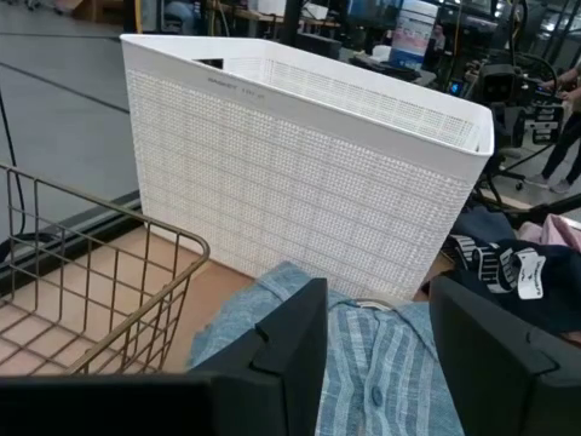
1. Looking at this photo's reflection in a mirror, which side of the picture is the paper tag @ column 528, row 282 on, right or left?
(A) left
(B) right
A
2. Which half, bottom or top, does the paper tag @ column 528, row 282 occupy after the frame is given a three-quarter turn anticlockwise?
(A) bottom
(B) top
A
